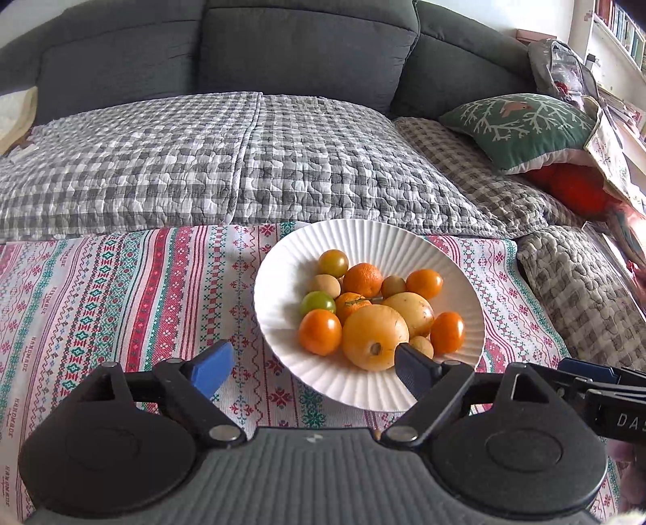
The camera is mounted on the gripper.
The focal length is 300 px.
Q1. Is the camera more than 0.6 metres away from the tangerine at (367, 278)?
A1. no

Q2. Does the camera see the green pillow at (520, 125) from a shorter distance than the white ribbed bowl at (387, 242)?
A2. no

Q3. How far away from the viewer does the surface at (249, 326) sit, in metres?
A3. About 0.255 metres from the camera.

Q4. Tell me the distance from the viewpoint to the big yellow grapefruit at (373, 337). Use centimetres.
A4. The big yellow grapefruit at (373, 337) sits about 20.8 centimetres away.

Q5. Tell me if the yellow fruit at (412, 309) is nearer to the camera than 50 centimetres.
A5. yes

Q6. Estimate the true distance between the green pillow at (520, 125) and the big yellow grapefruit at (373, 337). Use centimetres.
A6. It's about 51.8 centimetres.

